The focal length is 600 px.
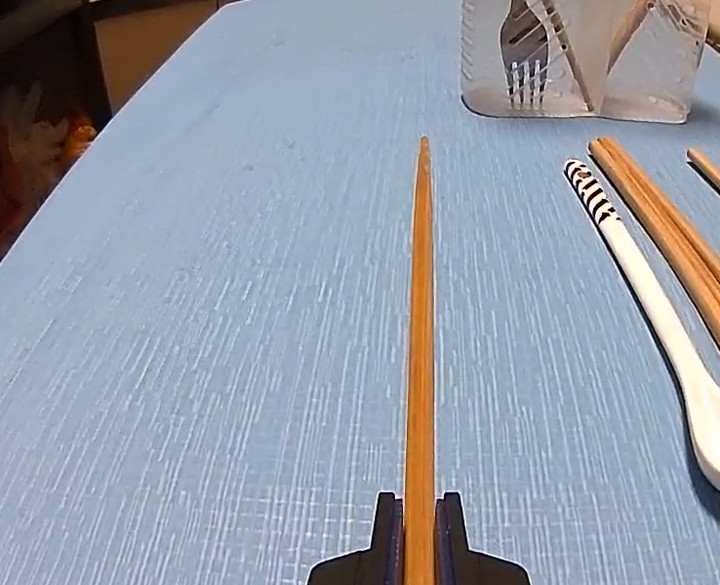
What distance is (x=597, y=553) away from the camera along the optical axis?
0.11 metres

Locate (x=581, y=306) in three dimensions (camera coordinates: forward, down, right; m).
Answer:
(0.182, 0.004, 0.070)

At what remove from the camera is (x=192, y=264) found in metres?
0.21

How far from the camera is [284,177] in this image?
263mm

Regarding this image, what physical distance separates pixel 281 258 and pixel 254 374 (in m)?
0.06

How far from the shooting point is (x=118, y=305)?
7.80 inches

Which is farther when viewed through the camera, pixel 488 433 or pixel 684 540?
pixel 488 433

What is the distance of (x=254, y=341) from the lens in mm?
177

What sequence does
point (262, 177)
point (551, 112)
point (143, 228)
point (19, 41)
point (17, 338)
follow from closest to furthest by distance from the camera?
1. point (17, 338)
2. point (143, 228)
3. point (262, 177)
4. point (551, 112)
5. point (19, 41)

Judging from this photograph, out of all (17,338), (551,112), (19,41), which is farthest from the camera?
(19,41)

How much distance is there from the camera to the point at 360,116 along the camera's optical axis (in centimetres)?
31.9

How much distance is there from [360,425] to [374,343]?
3.1 centimetres

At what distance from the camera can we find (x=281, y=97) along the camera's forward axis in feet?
1.15

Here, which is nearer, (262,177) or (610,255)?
(610,255)

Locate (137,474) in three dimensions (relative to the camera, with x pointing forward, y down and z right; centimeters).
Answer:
(14.1, 4.5, -5.8)

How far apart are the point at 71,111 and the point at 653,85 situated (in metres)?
0.92

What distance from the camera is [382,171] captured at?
0.26m

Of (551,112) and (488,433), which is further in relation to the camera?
(551,112)

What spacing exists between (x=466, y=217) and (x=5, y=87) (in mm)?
944

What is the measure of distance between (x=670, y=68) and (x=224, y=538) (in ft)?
1.09

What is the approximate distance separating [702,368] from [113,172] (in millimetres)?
278

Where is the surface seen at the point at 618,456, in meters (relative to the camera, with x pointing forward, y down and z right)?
(0.134, 0.040, 0.063)

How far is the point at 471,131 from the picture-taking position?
29.8 centimetres
